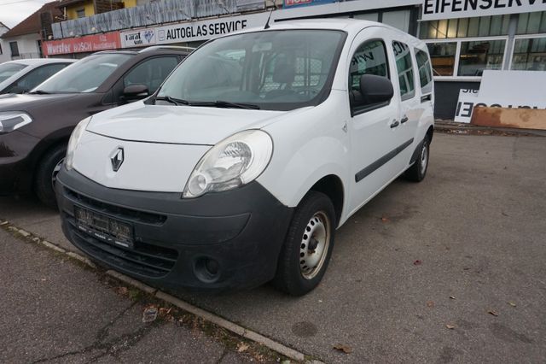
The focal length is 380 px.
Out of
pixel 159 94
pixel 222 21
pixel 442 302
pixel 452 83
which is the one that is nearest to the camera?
pixel 442 302

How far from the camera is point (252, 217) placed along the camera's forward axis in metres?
1.95

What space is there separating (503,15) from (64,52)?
22526 millimetres

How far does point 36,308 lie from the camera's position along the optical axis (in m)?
2.49

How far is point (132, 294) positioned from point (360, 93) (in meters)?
2.19

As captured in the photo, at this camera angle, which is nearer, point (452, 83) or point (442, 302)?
point (442, 302)

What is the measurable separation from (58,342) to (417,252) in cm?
270

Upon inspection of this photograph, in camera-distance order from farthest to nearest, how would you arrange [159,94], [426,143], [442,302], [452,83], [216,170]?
[452,83] → [426,143] → [159,94] → [442,302] → [216,170]

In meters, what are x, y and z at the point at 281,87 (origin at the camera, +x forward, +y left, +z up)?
(2.76, -0.07, 0.69)

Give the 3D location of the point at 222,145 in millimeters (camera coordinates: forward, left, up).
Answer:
(2066, 276, 197)

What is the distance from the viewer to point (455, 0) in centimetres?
947

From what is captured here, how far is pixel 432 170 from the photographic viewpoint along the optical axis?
5895 millimetres

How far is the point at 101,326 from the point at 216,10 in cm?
1359

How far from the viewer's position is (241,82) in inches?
116

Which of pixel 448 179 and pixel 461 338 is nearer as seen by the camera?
pixel 461 338

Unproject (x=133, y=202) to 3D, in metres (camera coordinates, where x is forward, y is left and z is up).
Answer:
(2.04, 0.75, -0.11)

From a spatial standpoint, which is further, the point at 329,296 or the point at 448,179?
the point at 448,179

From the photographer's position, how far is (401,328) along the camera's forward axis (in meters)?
2.28

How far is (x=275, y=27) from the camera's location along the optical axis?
3285 millimetres

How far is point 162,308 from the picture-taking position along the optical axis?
2469mm

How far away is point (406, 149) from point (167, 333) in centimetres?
306

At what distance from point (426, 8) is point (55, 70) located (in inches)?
344

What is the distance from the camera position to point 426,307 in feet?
8.15
